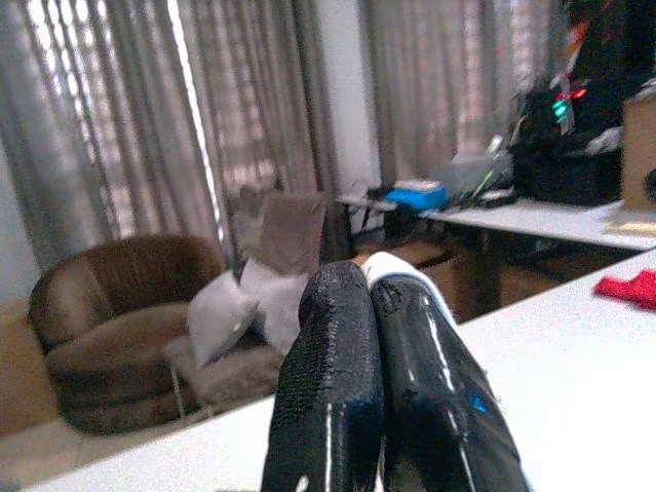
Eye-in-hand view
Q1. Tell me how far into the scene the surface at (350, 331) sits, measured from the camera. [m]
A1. 0.069 meters.

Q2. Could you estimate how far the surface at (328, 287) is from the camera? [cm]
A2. 8.4 centimeters.

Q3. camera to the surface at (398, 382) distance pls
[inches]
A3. 2.4 inches.

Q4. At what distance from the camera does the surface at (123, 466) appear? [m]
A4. 0.469 meters.

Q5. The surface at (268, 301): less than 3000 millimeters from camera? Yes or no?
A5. Yes.

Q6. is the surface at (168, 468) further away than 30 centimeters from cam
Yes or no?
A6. Yes.

